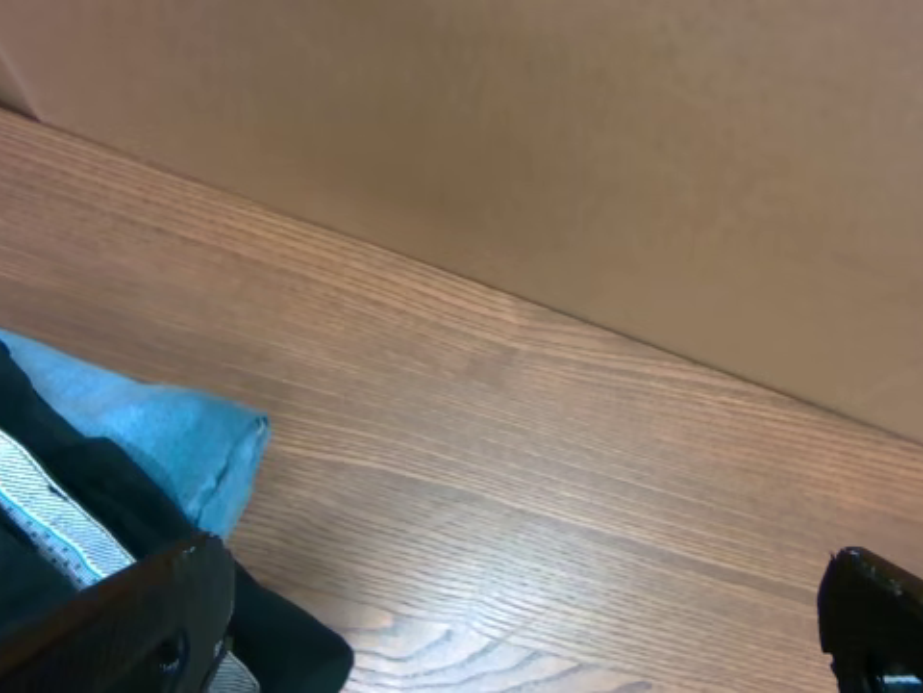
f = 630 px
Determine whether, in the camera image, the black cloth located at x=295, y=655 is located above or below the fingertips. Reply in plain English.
The black cloth located at x=295, y=655 appears below the fingertips in the camera image.
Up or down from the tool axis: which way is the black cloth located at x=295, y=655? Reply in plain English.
In the gripper's frame, the vertical direction toward the black cloth located at x=295, y=655 is down.
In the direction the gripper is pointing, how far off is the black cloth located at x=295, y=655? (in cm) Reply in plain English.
Along the gripper's pointing direction, the black cloth located at x=295, y=655 lies ahead of the fingertips by 14.8 centimetres.
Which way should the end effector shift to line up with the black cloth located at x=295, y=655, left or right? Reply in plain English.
With the gripper as reference, the black cloth located at x=295, y=655 sits to the left.
